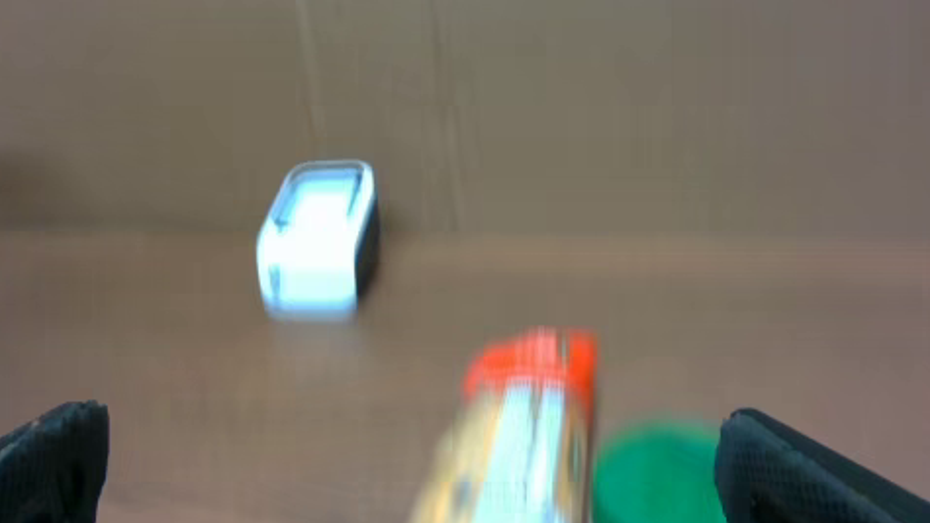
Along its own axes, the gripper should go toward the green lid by 8.4 cm right and 11.9 cm down.
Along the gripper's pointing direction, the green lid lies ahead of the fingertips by 8.4 cm.
